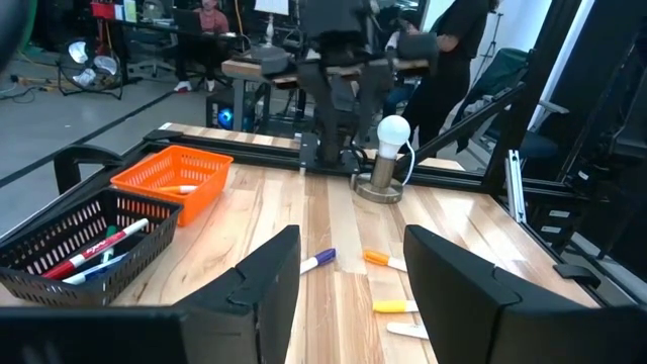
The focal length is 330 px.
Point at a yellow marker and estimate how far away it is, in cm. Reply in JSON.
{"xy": [382, 306], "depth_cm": 37.3}
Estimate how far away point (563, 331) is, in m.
0.045
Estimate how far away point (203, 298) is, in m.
0.060
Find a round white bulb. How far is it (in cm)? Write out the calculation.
Location: (394, 129)
Endpoints: (393, 115), (393, 158)
Size in the image = 158 - 115 = 43 px
Real size ≈ 7.6 cm
Depth = focal length × real size / size in the image = 330 × 7.6 / 43 = 58.3 cm
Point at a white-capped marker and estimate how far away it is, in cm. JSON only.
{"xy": [411, 330], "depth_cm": 35.0}
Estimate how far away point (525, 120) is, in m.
0.634
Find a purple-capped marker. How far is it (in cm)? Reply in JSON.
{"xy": [325, 257], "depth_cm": 42.9}
